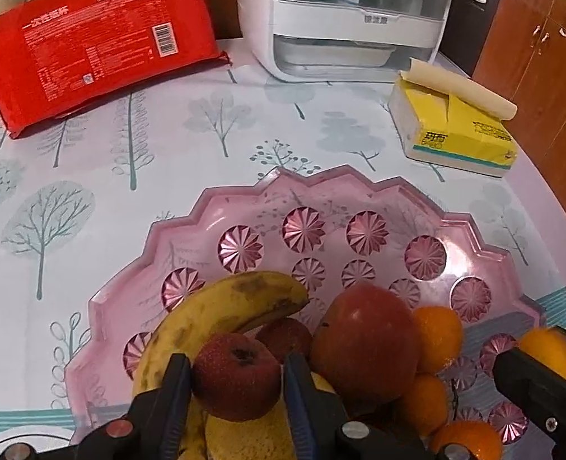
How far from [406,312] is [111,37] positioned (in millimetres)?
394

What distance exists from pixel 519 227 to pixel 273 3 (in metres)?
0.348

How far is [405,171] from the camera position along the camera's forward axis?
0.331 meters

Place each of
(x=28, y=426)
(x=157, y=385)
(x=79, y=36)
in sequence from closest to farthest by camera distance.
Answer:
1. (x=157, y=385)
2. (x=28, y=426)
3. (x=79, y=36)

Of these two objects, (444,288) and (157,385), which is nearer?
(157,385)

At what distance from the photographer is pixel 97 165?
0.300 meters

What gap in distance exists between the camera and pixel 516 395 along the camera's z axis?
0.324 ft

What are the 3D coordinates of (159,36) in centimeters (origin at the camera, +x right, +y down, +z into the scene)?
(-13.4, -23.5, 34.5)

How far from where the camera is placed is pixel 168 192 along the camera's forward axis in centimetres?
28.5

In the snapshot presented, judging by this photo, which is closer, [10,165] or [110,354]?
[110,354]

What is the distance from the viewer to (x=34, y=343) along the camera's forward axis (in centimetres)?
19.1

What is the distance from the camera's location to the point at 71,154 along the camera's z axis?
1.012ft

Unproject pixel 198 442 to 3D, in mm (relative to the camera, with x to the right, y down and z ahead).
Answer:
(-36, 96, 131)

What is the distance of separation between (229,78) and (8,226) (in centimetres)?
30.9

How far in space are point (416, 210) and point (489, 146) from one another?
0.187m

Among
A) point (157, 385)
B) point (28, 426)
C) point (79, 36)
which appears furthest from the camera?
point (79, 36)

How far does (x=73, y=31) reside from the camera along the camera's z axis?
0.934 feet

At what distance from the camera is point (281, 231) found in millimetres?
215

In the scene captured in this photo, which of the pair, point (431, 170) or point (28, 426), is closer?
point (28, 426)

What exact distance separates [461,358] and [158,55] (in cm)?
42.4

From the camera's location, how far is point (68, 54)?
0.967 feet

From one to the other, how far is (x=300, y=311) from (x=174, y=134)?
8.94 inches

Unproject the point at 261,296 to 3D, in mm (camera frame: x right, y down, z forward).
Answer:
(-11, 35, 179)
